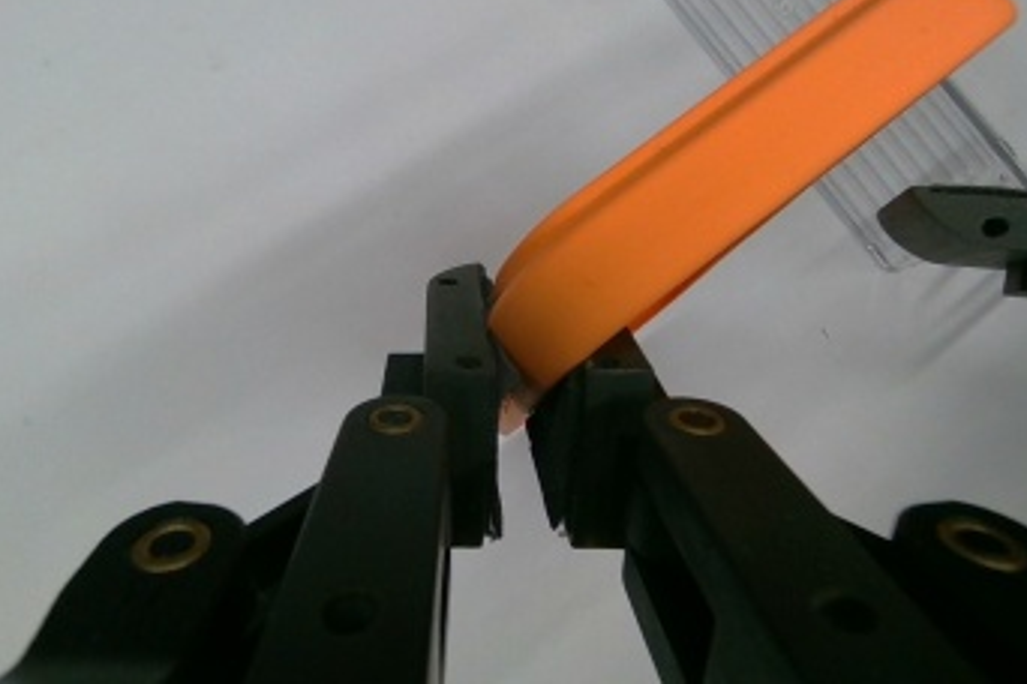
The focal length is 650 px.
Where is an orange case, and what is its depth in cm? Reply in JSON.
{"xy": [617, 253], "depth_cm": 8.8}
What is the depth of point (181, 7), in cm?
26.5
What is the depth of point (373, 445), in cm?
7.3
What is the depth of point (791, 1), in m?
0.303
